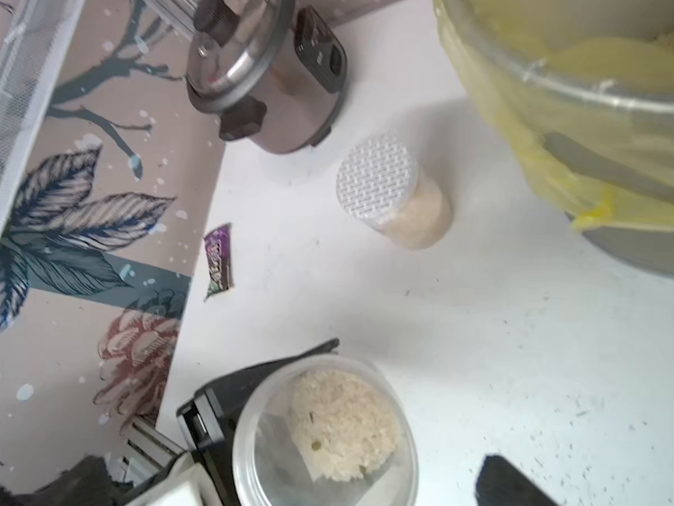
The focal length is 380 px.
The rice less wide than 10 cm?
Yes.
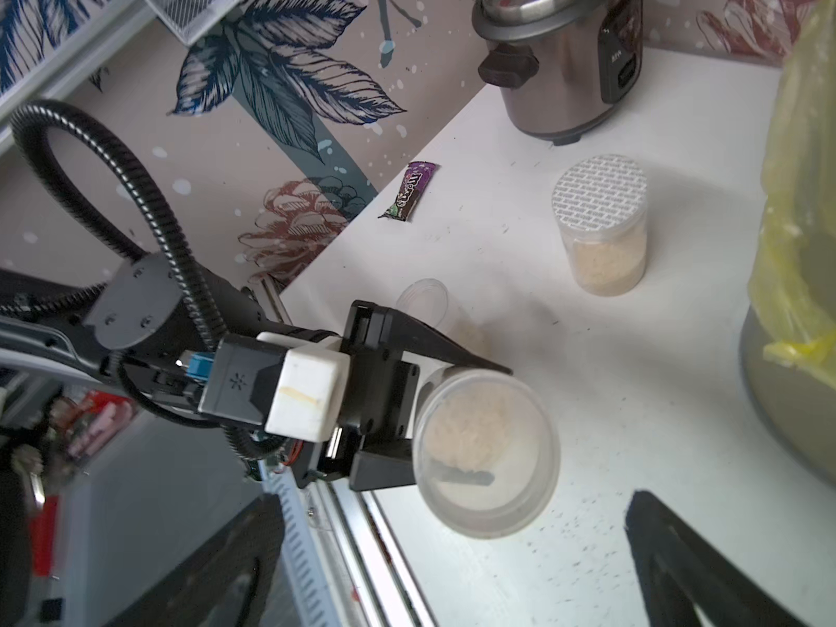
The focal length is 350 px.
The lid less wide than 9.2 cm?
Yes.
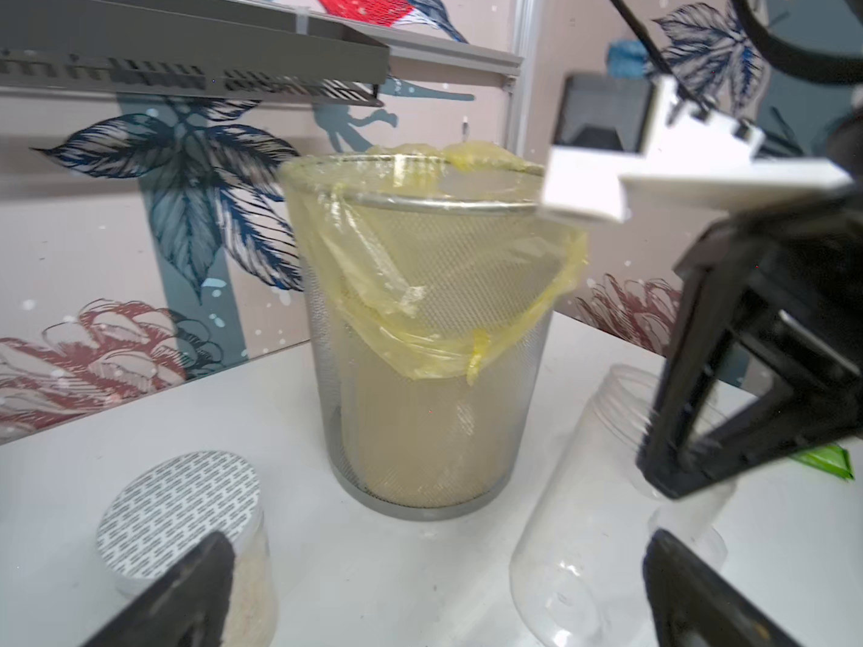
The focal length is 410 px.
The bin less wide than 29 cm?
Yes.
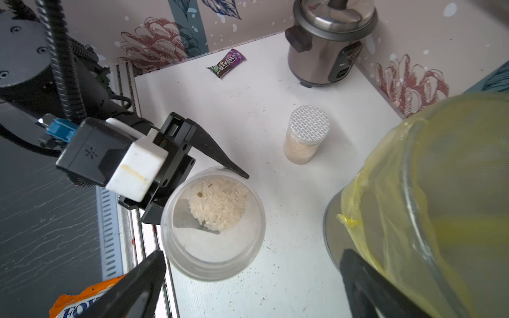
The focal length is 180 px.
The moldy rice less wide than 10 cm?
Yes.
